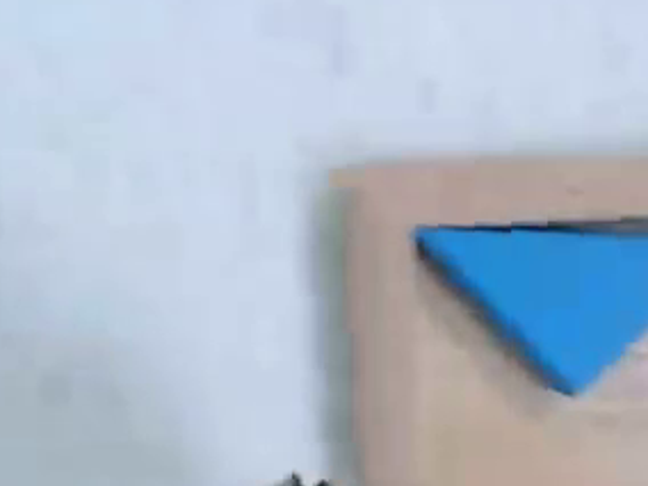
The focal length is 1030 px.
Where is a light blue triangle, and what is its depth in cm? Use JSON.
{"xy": [571, 297], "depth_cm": 15.1}
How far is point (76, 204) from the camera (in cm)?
16.2
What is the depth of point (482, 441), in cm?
15.7
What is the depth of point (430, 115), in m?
0.16
